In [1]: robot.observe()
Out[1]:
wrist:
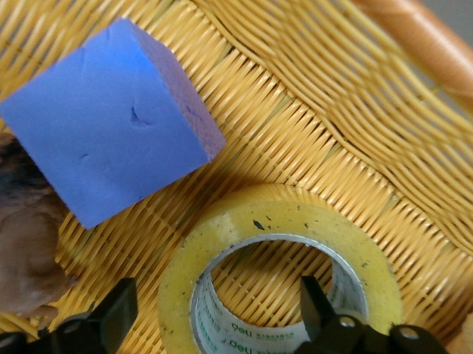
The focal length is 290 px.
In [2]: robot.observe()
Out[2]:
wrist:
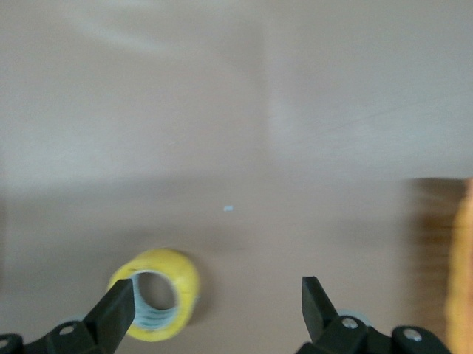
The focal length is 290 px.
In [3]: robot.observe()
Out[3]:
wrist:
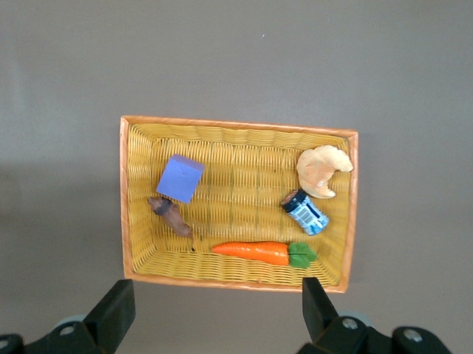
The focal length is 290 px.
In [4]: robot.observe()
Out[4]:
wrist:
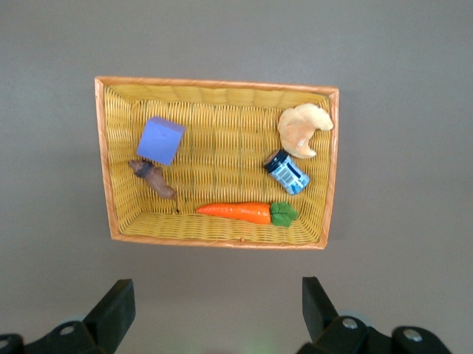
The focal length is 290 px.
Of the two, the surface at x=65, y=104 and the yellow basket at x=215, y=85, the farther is the surface at x=65, y=104.
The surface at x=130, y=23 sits 49.6 centimetres from the camera.
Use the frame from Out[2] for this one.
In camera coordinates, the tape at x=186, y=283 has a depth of 35.6 centimetres.
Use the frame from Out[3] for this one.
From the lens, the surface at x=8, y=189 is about 54.5 centimetres away.
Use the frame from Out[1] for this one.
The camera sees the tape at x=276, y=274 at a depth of 17.7 centimetres.
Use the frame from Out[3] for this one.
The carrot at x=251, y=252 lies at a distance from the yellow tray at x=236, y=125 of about 23.5 centimetres.
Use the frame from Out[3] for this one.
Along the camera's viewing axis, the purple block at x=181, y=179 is 47.7 centimetres out.
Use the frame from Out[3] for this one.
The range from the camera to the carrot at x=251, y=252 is 53.3 centimetres.
